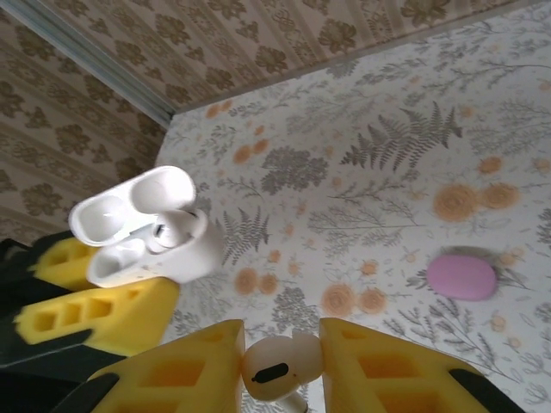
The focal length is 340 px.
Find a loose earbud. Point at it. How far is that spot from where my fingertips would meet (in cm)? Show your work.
Where the fingertips would meet: at (282, 334), depth ~ 9.3 cm
Loose earbud: at (272, 370), depth ~ 8.3 cm
Ahead = object depth - fingertip depth = 8.3 - 9.3 = -1.0 cm
Right of the fingertips ~ -0.3 cm
Down from the fingertips ~ 0.5 cm
Total distance = sqrt(ahead**2 + right**2 + down**2) = sqrt((-1.0)**2 + (-0.3)**2 + 0.5**2) = 1.2 cm
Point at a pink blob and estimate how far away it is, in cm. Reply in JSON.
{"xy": [462, 275], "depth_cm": 31.5}
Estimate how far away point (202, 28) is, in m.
0.62
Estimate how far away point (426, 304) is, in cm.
34.5
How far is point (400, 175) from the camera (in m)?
0.42
